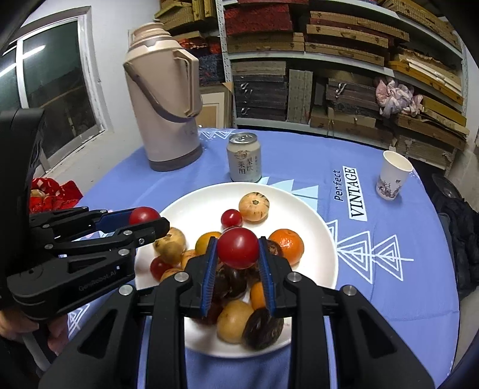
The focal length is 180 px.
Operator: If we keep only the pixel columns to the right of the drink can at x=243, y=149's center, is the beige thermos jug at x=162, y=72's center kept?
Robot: no
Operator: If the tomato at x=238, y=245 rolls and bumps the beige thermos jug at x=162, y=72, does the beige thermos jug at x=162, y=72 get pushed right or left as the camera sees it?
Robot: left
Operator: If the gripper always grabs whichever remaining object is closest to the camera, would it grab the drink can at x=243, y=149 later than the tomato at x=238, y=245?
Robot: yes
